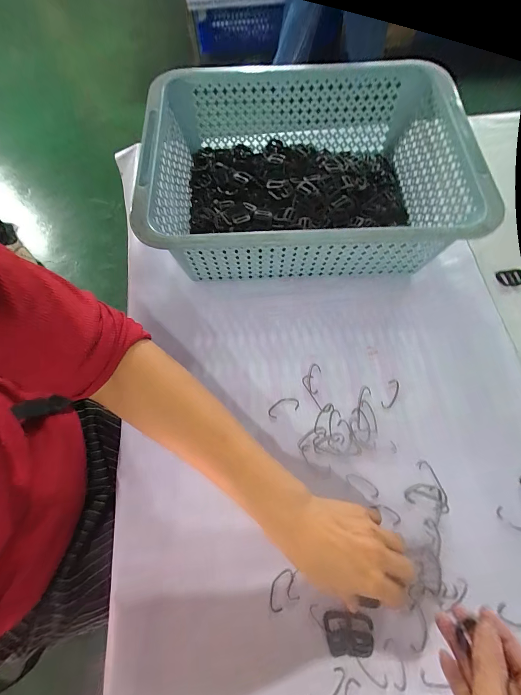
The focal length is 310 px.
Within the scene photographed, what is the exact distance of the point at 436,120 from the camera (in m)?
0.382

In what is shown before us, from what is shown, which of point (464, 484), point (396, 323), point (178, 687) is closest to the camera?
point (178, 687)

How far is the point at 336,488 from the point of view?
33.3cm

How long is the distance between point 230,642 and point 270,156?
22.99 inches

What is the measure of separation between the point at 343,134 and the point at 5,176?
164.5 centimetres

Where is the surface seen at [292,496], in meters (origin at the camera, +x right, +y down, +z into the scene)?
(0.027, 0.125, 0.257)

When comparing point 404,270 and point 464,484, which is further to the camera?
point 404,270

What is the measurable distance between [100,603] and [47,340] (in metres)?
0.340

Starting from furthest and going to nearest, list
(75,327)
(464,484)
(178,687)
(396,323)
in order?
(396,323)
(464,484)
(178,687)
(75,327)

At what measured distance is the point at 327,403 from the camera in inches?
14.35

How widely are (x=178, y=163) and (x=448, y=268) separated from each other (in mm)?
396

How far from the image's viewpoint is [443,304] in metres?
0.402

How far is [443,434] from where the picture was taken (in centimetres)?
35.2

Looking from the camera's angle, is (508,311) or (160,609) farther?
(508,311)

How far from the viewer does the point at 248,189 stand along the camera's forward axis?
17.35 inches

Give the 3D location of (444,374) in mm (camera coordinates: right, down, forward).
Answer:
(225, 33, 374)

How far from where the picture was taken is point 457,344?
0.385 metres

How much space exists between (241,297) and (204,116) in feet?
0.891

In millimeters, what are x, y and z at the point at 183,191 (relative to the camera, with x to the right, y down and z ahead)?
(-109, -220, 432)

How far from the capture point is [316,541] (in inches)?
9.59

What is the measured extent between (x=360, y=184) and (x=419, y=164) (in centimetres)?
7.9

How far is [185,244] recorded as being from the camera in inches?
12.51

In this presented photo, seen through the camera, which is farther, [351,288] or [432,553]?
[351,288]
